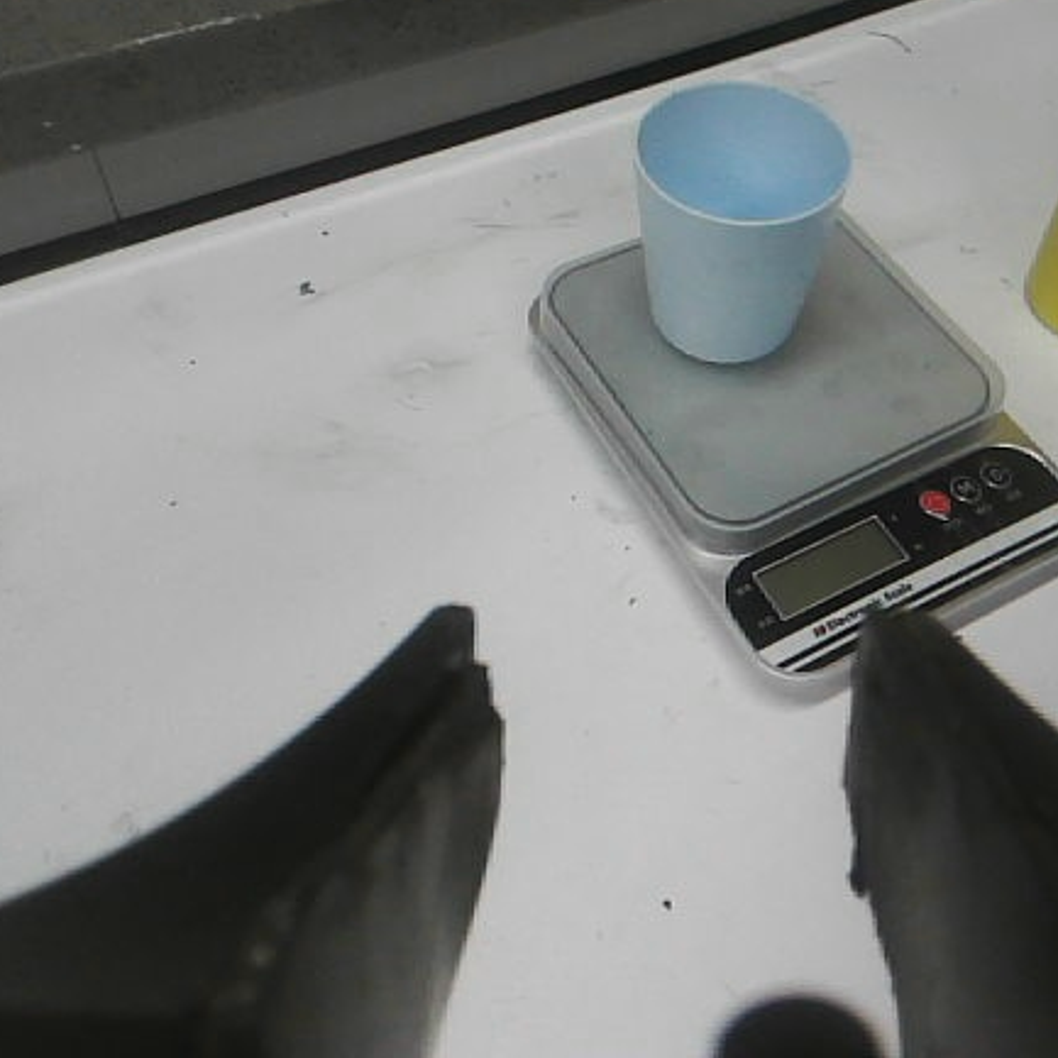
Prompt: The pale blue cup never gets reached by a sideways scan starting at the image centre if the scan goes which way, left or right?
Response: left

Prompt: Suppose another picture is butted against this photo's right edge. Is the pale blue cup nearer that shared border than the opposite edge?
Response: yes

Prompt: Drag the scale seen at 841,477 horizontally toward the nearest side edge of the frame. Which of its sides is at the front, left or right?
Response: right

